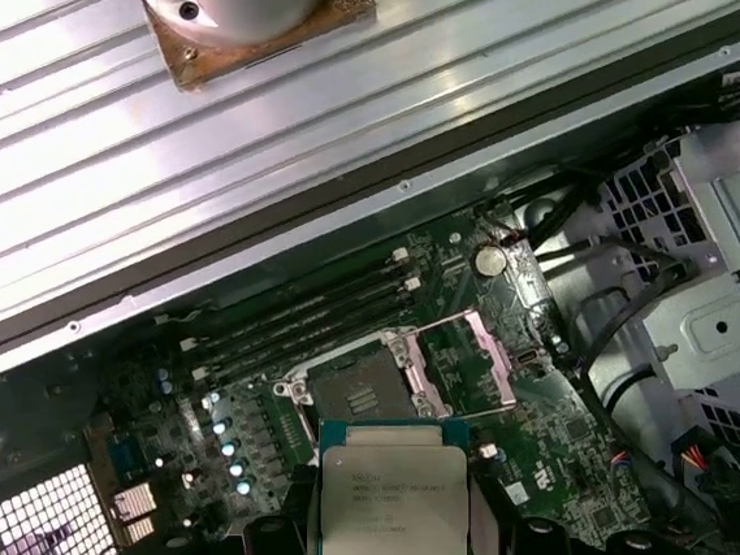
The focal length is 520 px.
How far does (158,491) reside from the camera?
31.4 centimetres

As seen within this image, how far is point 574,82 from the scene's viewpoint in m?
0.201

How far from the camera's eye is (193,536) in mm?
100

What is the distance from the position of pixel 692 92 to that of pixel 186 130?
1.061ft

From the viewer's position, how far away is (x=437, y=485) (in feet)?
0.471

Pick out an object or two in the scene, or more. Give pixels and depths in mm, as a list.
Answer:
- cpu cover (476, 360): 340 mm

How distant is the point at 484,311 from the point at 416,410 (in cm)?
7.9

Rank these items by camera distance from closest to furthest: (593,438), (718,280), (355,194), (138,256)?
1. (355,194)
2. (718,280)
3. (593,438)
4. (138,256)

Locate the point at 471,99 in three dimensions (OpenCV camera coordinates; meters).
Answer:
(0.074, -0.129, 0.374)

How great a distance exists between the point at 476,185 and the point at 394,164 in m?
0.101

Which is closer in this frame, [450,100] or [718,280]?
[718,280]

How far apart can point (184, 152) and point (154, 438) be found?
0.662 feet

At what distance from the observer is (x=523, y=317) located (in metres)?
0.342

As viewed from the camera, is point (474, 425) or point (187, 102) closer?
point (474, 425)

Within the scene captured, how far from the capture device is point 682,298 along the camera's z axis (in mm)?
260

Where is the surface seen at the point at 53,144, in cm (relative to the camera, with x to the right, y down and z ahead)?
(-23.3, -9.8, 37.4)

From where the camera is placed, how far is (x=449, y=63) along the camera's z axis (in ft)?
1.242

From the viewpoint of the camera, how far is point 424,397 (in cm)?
33.2
